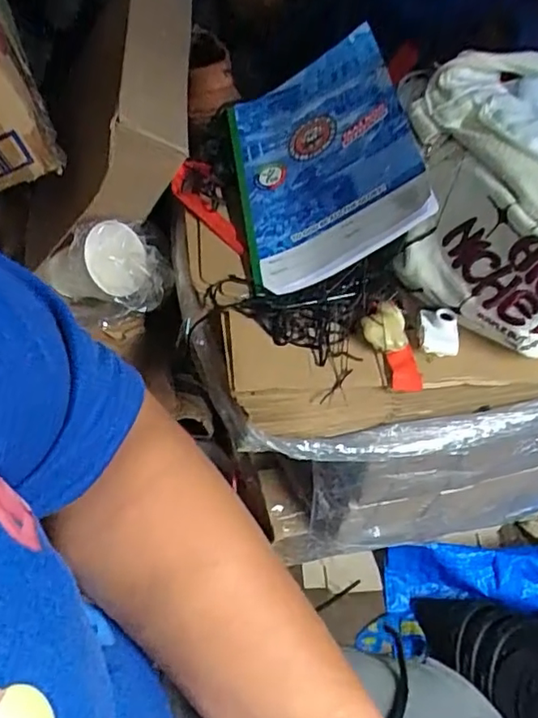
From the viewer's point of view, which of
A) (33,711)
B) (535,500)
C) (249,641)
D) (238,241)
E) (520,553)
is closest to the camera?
(33,711)

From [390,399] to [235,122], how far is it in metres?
0.330

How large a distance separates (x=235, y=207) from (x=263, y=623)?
0.398 meters

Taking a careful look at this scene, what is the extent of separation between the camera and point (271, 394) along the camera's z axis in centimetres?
44.1

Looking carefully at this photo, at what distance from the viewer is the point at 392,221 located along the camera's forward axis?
1.432ft

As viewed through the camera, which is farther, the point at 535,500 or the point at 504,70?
the point at 535,500

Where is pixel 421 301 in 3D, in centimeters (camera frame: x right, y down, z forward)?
(12.7, -4.8, 47.2)

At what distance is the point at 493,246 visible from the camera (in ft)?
1.356

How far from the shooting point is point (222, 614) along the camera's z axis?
0.254m

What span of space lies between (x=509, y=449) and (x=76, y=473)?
0.364 metres

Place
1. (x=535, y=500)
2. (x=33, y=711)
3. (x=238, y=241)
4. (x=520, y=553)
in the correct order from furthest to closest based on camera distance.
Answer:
(x=520, y=553) → (x=535, y=500) → (x=238, y=241) → (x=33, y=711)

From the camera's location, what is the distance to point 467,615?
72.7cm

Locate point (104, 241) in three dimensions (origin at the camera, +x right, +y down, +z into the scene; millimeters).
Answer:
(-161, -114, 552)

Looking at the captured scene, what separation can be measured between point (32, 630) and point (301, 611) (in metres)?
0.134

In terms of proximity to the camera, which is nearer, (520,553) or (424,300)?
(424,300)

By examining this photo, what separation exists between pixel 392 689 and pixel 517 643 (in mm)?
466

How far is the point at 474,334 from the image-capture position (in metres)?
0.479

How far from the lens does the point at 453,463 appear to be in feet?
1.580

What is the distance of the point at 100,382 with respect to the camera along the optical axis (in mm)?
263

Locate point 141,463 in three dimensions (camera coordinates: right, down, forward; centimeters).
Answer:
(-6.3, 5.1, 27.7)

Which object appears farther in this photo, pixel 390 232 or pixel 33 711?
pixel 390 232

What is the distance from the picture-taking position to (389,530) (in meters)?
0.567

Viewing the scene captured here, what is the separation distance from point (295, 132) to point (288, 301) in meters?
0.180
